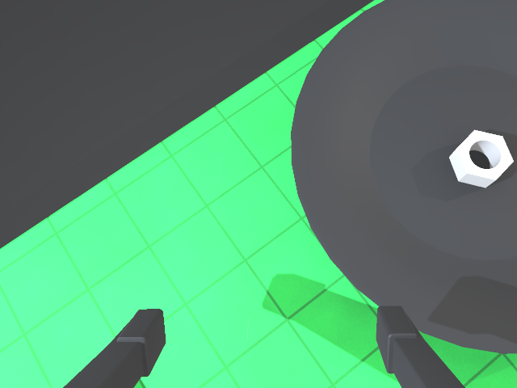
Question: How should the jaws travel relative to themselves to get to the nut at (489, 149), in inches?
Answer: 4.6 to the right, 2.3 up, 3.1 forward

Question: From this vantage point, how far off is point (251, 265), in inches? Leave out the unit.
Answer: 8.6

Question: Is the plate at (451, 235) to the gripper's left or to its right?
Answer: right

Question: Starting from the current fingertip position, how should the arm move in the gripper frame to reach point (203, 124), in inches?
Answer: 1.8 to the left, 2.7 up, 4.2 forward

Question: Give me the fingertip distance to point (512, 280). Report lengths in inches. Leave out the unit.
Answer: 5.0

